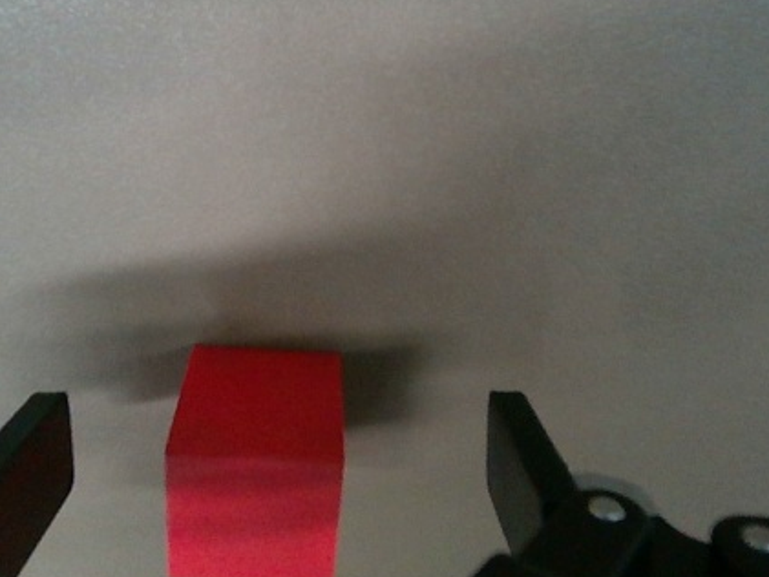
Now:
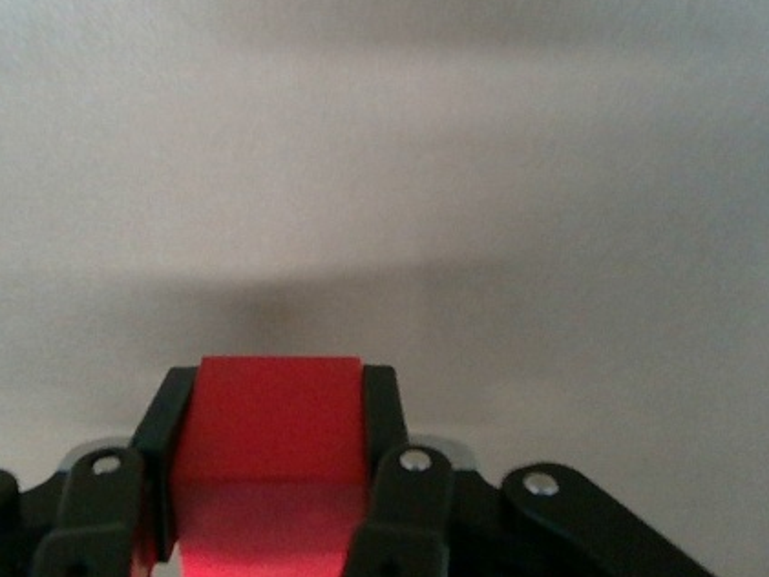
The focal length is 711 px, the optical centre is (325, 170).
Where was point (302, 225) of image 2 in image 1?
[228, 41]
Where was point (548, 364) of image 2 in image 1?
[579, 174]
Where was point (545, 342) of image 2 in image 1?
[570, 146]
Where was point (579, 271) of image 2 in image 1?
[602, 40]
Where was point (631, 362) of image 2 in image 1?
[686, 154]
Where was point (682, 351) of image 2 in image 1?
[751, 128]
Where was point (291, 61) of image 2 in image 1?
out of view
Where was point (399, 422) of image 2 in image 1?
on the gripper
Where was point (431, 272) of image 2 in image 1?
[408, 77]
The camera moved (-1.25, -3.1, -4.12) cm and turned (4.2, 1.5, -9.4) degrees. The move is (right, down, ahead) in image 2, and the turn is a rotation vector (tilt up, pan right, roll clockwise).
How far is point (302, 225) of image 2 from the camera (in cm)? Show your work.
In image 1: (228, 41)
Lens distortion: small
Without the rotation = (228, 41) rotated by (-4.2, -1.5, 9.4) degrees = (228, 78)
Parallax in y = 78 - 225 = -147 px
Pixels from centre = 78 - 170 = -92 px
Depth = (focal length · move down - pixels from centre · move ahead) / parallax = (711 · (-3.1) - (-92) · (-4.12)) / (-147) = (-2204.1 - 379.04) / (-147) = -2583.14 / (-147) = 17.6 cm
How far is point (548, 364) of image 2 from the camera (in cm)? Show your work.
In image 1: (579, 174)
Lens distortion: small
Without the rotation = (579, 174) rotated by (-4.2, -1.5, 9.4) degrees = (551, 266)
Parallax in y = 266 - 364 = -98 px
Pixels from centre = 266 - 170 = 96 px
Depth = (focal length · move down - pixels from centre · move ahead) / parallax = (711 · (-3.1) - 96 · (-4.12)) / (-98) = (-2204.1 - (-395.52)) / (-98) = -1808.58 / (-98) = 18.5 cm
